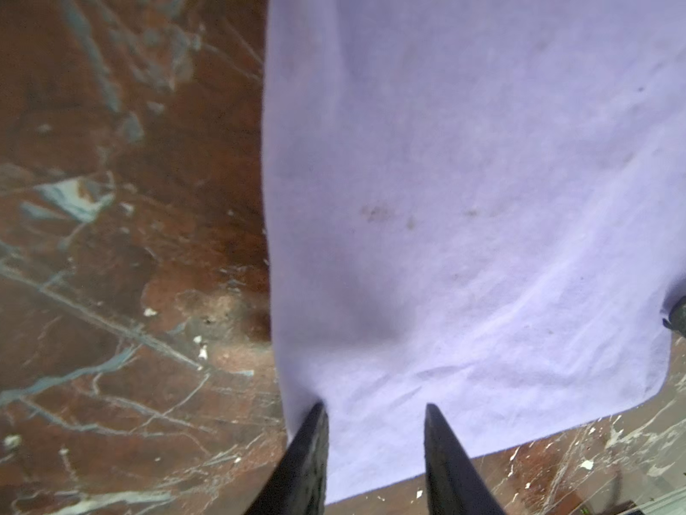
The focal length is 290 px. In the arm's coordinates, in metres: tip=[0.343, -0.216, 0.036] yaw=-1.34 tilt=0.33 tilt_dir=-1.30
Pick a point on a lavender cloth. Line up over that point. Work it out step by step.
Lavender cloth: at (518, 159)
Going straight down, the gripper lands at: (362, 394)
Gap right in the picture ≈ 0.044 m
Gap up in the picture ≈ 0.074 m
Picture right, in the arm's axes = (cos(yaw), sin(yaw)) = (cos(-1.34), sin(-1.34)) = (0.229, -0.973)
Picture up, in the arm's axes = (-sin(yaw), cos(yaw)) = (0.973, 0.229)
Move = gap right × picture right + gap up × picture up = 0.044 × (0.229, -0.973) + 0.074 × (0.973, 0.229) = (0.082, -0.026) m
New position = tip + move = (0.343, -0.216) + (0.082, -0.026) = (0.425, -0.242) m
Length of the move = √(0.082² + (-0.026)²) = 0.086 m
Lined up before moving (within 0.02 m)? 0.086 ≥ 0.02, so no
